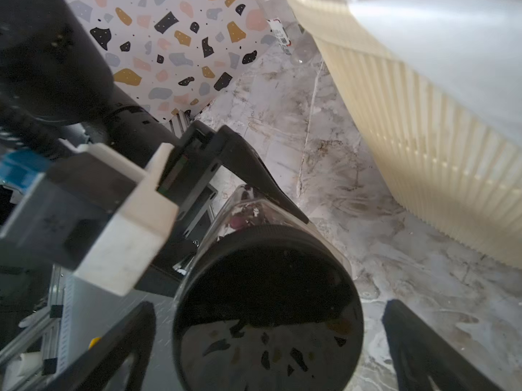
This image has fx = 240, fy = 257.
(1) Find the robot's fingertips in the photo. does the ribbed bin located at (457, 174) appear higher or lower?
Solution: Higher
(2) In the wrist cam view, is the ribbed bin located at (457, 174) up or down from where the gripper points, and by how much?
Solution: Up 2.5 centimeters
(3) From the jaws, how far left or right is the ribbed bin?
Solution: Right 10.8 centimeters
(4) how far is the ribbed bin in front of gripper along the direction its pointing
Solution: 6.6 centimeters
